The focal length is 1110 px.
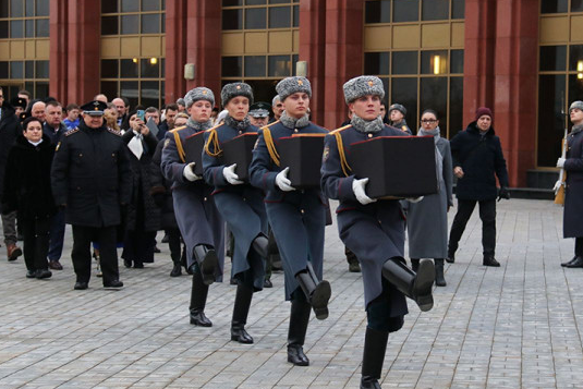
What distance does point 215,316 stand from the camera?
10459mm

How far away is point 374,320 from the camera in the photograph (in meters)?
7.21

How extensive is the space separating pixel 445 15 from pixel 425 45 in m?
0.98

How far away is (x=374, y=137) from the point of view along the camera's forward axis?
7384mm

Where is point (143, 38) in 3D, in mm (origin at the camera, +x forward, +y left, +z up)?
(37495, 5012, 5270)

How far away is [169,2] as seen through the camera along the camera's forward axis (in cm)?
3543

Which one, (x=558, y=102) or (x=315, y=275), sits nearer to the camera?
(x=315, y=275)

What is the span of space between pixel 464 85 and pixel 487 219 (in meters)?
15.3

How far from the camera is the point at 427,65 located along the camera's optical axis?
1229 inches

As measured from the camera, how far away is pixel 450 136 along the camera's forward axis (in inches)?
1213

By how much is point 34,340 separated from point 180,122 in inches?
204

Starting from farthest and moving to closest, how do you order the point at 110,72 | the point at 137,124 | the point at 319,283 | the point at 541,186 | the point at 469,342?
the point at 110,72 > the point at 541,186 > the point at 137,124 > the point at 469,342 > the point at 319,283

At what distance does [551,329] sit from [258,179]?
316 centimetres

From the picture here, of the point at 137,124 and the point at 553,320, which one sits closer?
the point at 553,320

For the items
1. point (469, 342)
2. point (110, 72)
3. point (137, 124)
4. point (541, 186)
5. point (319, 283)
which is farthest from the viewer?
point (110, 72)

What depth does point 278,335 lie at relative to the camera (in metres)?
9.47

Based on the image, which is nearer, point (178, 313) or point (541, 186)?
point (178, 313)

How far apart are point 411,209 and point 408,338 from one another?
3.84m

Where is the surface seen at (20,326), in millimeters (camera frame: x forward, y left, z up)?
(9879, 2418, -1175)

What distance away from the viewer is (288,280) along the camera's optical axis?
834 centimetres

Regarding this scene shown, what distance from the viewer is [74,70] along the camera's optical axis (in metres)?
38.1

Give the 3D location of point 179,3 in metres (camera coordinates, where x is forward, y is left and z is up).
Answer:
(35.31, 3.57, 6.07)

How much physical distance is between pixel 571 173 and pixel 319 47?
18.3m
